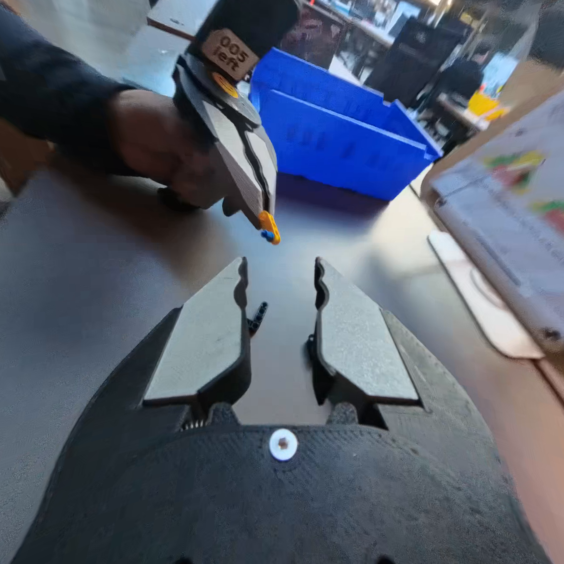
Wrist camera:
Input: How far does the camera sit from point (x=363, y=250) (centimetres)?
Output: Its depth is about 33.8 centimetres.
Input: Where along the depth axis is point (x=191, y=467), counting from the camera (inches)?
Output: Looks like 1.8 inches.
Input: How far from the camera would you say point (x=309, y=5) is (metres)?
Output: It's 0.616 metres away.
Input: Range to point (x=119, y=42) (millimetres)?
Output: Point (x=119, y=42) sits about 2356 millimetres away.
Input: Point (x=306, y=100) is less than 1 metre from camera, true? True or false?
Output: true
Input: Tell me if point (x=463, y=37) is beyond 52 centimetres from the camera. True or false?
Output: true
